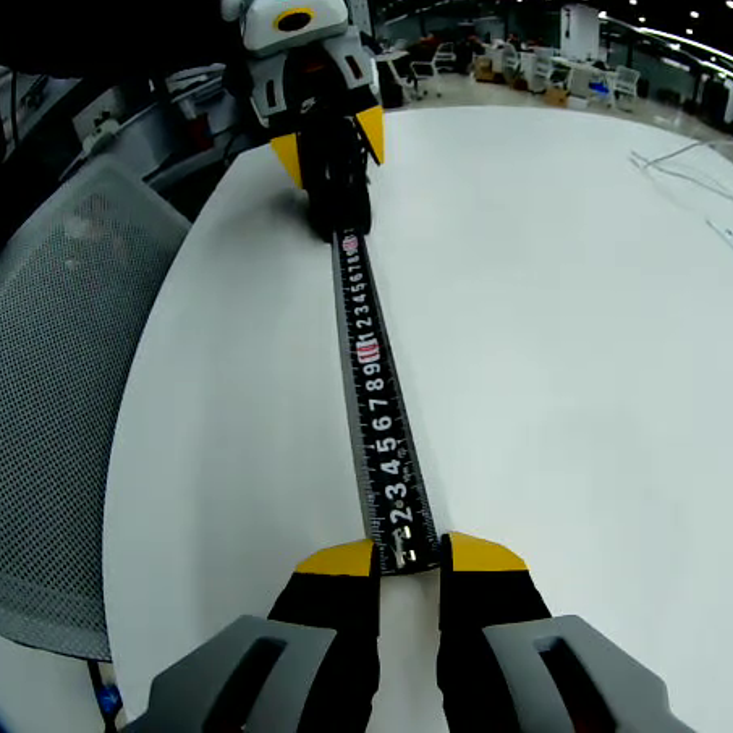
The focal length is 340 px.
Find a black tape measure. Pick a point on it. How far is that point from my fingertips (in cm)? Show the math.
Where the fingertips would meet: pixel (423, 524), depth: about 12.5 cm
Black tape measure: pixel (395, 505), depth: about 11.9 cm
Ahead = object depth - fingertip depth = 11.9 - 12.5 = -0.6 cm
Right of the fingertips: about -1.0 cm
Down from the fingertips: about -1.1 cm
Straight-line distance = sqrt(ahead^2 + right^2 + down^2) = sqrt((-0.6)^2 + (-1.0)^2 + (-1.1)^2) = 1.6 cm
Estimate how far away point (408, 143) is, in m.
0.33
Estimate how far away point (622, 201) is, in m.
0.24
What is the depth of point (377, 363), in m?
0.16
